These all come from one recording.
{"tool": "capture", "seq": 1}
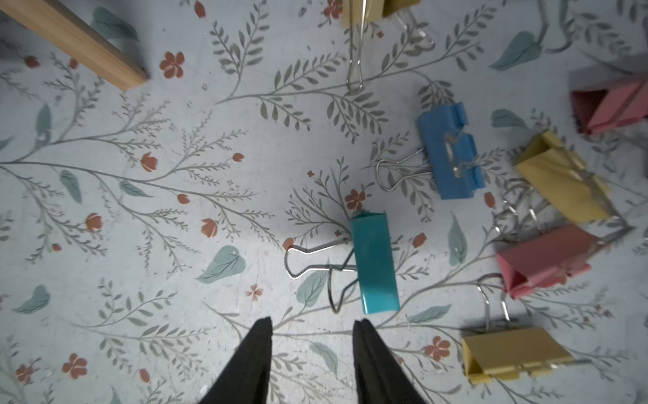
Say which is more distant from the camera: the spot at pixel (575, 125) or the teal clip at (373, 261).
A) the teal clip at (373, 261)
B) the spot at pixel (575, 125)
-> B
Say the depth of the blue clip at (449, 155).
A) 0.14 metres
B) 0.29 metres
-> A
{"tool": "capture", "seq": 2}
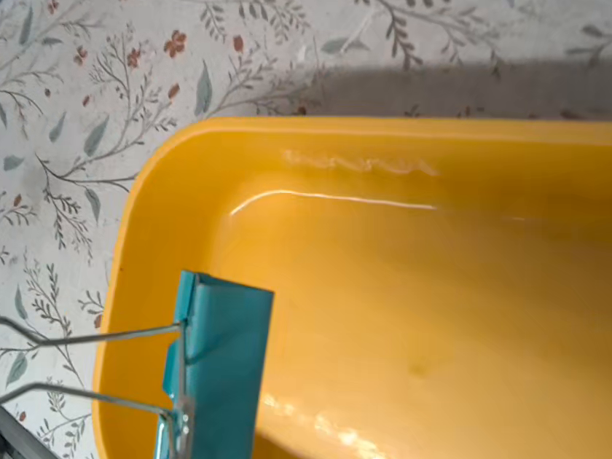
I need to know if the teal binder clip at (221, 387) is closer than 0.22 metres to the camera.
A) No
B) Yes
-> B
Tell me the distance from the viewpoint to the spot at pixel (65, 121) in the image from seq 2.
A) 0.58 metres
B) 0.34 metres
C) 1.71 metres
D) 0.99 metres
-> B
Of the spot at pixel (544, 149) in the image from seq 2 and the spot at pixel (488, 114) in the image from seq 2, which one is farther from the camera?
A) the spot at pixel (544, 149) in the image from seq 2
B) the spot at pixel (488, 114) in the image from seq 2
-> B
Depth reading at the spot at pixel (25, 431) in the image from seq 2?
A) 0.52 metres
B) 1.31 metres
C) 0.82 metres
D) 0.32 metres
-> D
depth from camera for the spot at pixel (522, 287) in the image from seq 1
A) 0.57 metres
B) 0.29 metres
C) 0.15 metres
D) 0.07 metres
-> C
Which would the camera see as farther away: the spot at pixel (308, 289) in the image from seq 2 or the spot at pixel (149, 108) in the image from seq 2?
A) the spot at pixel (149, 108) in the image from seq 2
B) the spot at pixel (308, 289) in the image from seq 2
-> A
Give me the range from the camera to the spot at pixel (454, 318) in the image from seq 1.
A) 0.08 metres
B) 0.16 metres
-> B
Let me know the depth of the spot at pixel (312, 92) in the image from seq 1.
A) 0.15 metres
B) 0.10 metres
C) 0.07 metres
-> A
